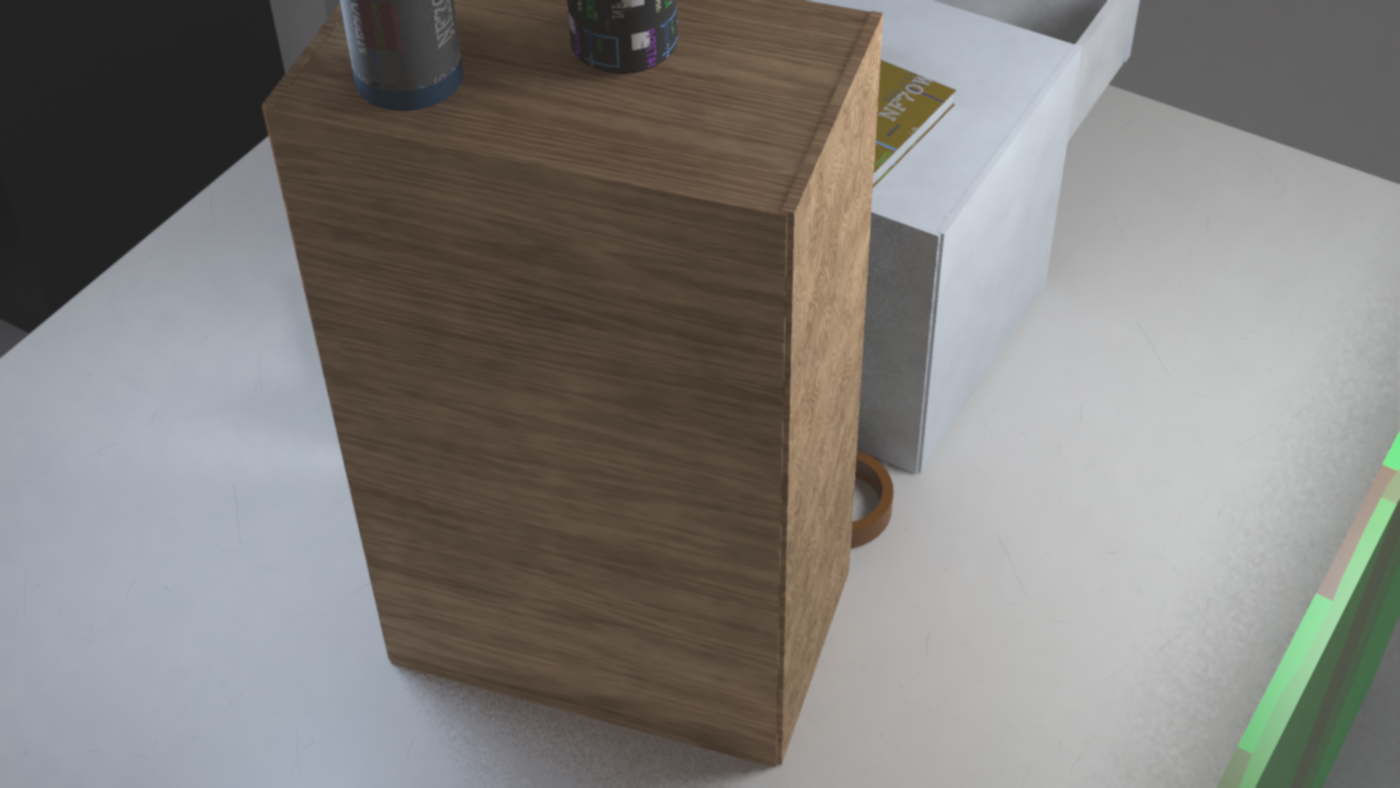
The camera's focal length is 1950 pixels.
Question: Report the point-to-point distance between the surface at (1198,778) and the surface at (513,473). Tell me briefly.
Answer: Estimated: 0.58 meters.

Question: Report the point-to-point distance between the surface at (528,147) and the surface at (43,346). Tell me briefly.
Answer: Estimated: 0.87 meters.

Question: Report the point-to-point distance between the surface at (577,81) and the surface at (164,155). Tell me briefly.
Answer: Estimated: 1.89 meters.

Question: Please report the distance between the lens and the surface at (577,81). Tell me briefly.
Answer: The surface at (577,81) sits about 1.18 meters away.

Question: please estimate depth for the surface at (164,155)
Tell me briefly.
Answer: About 2.91 meters.

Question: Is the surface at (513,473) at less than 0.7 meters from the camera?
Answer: no

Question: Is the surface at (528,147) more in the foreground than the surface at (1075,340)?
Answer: yes

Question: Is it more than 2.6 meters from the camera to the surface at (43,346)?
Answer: no

